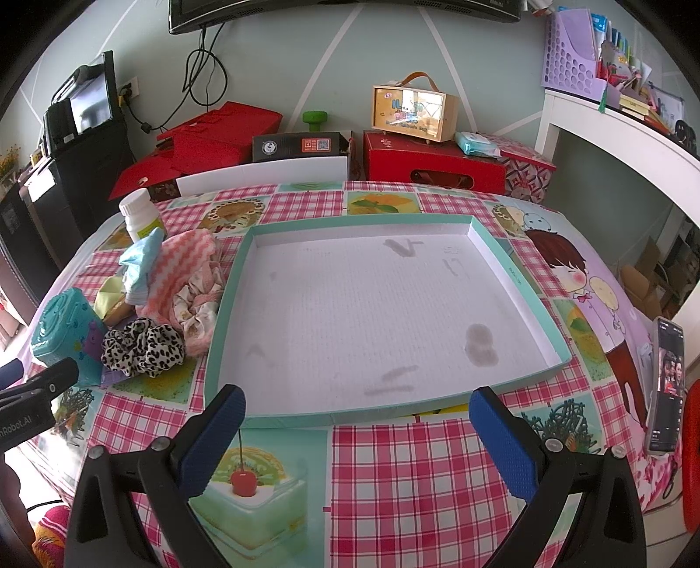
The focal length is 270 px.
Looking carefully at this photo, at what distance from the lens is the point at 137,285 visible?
18.8 centimetres

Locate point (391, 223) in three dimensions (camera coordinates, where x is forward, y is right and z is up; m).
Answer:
(0.321, 0.046, 0.106)

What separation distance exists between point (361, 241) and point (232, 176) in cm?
37.4

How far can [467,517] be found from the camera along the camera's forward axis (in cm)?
12.6

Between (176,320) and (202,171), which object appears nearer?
(176,320)

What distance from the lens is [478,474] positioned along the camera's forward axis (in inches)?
5.82

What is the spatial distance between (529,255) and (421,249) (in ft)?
0.555

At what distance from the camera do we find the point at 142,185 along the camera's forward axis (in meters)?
0.489

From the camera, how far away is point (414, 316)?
0.243m

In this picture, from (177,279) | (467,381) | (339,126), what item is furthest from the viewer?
(339,126)

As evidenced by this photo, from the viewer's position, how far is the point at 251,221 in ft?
1.206

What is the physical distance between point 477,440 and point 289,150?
55.7 centimetres

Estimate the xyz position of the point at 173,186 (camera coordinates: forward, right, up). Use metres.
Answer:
(0.597, -0.533, 0.357)

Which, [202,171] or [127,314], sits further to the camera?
[202,171]

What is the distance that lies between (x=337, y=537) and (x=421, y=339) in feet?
0.560

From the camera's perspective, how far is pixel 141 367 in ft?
0.564

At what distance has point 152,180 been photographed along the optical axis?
0.491 meters
